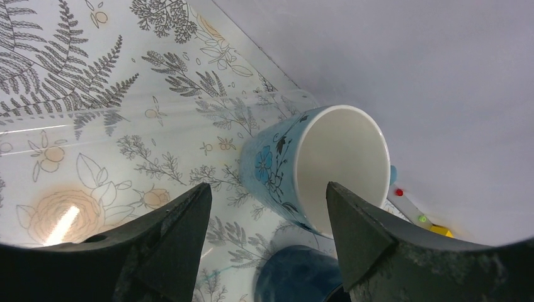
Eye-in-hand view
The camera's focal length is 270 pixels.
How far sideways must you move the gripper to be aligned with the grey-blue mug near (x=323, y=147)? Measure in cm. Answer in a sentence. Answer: To line the gripper up with the grey-blue mug near (x=323, y=147), it needs to move 4.0 cm right.
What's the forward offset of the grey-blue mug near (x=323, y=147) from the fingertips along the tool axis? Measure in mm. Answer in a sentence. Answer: Projected onto the approach axis, the distance from the fingertips to the grey-blue mug near (x=323, y=147) comes to 50 mm.
